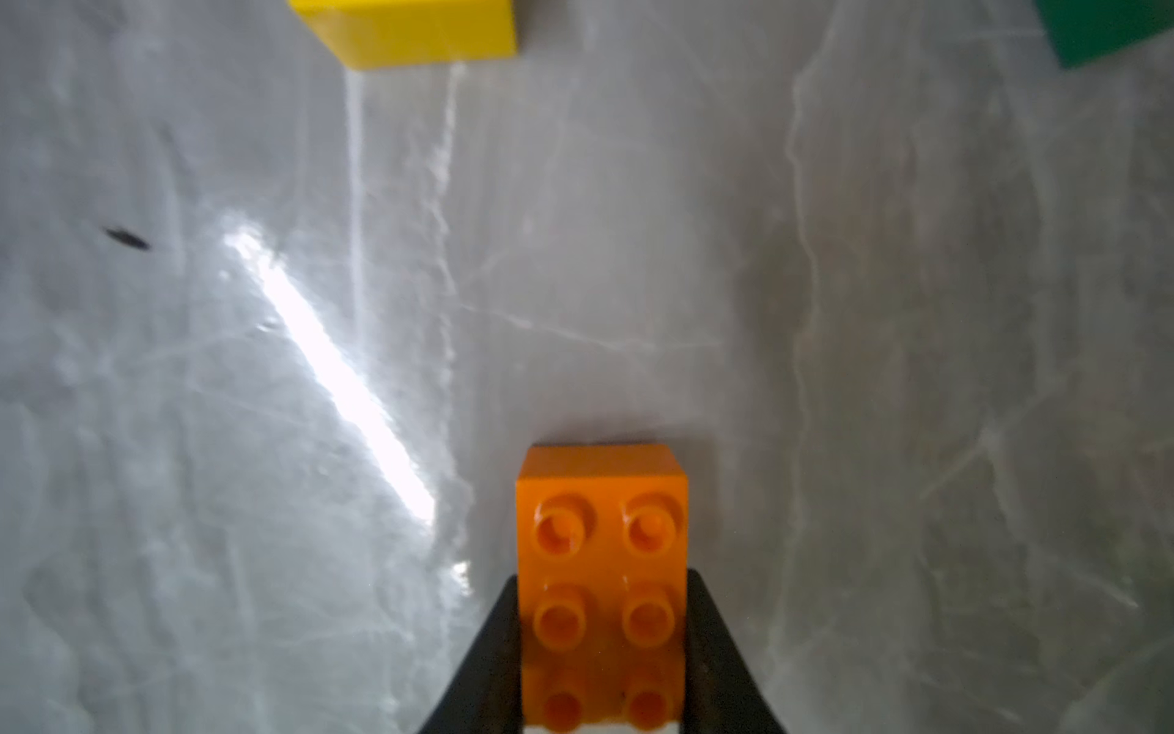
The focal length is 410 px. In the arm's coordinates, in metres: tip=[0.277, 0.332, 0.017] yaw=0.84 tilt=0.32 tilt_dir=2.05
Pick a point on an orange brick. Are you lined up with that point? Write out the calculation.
Orange brick: at (601, 509)
Going straight down, the gripper lands at: (586, 600)
Offset right in the image ≈ 0.001 m
Offset up in the image ≈ 0.029 m
Image right, in the arm's axes = (cos(yaw), sin(yaw)) = (cos(0.84), sin(0.84)) = (0.667, 0.745)
Image up, in the arm's axes = (-sin(yaw), cos(yaw)) = (-0.745, 0.667)
Move = offset right × image right + offset up × image up = 0.001 × (0.667, 0.745) + 0.029 × (-0.745, 0.667) = (-0.021, 0.020) m
Target = tip + move = (0.277, 0.332) + (-0.021, 0.020) = (0.256, 0.352) m
Distance to move = √((-0.021)² + 0.020²) = 0.029 m
Lined up (within 0.02 m)? 0.029 ≥ 0.02, so no
